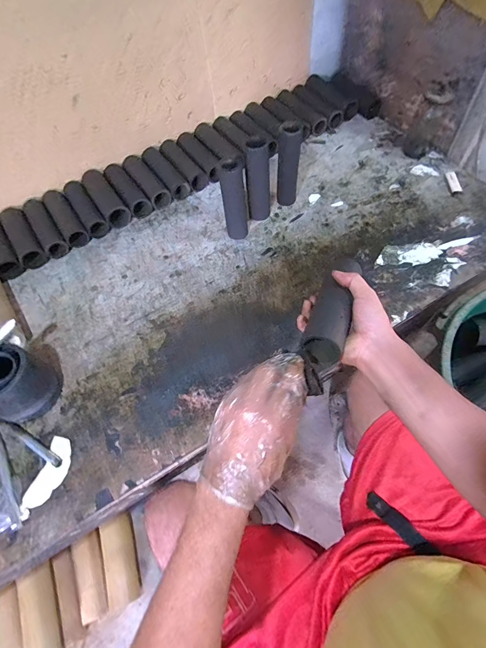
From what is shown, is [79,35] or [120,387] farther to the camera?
[79,35]

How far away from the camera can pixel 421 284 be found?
2.116 ft

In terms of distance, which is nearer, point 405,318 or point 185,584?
point 185,584

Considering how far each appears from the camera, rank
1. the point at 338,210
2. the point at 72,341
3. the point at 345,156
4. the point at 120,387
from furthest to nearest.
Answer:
the point at 345,156 → the point at 338,210 → the point at 72,341 → the point at 120,387

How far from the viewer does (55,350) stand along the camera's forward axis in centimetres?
63.9

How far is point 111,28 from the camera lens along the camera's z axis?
658 mm

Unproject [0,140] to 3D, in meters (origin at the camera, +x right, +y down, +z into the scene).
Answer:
(-0.518, -0.392, 0.690)

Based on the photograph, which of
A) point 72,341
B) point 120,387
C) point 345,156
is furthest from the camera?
point 345,156

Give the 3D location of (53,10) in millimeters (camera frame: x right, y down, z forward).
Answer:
(-354, -585, 602)

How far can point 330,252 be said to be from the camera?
0.705 m

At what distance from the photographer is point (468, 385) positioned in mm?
698

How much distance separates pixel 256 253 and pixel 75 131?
517mm

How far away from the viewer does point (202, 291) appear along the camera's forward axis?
2.227 ft

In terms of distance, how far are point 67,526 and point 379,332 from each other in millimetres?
519

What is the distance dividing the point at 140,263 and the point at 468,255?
706 millimetres

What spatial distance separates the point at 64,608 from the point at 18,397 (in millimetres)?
643

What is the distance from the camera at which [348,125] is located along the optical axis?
0.906 meters

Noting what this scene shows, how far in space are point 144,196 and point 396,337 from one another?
2.204 feet

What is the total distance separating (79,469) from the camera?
51.1cm

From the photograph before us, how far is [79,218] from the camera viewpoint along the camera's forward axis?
779 millimetres

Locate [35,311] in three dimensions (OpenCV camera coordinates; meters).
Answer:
(-0.445, -0.026, 0.692)

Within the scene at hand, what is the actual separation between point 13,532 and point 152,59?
94.2 centimetres

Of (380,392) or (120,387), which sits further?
(120,387)
